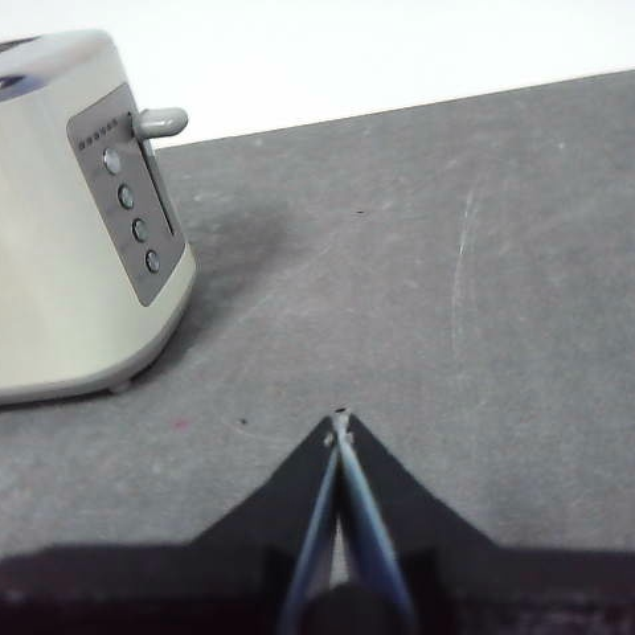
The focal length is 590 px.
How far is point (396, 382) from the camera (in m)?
0.322
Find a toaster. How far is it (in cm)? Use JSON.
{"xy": [31, 226], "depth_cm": 28.9}
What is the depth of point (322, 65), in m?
0.701
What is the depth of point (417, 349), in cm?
34.2
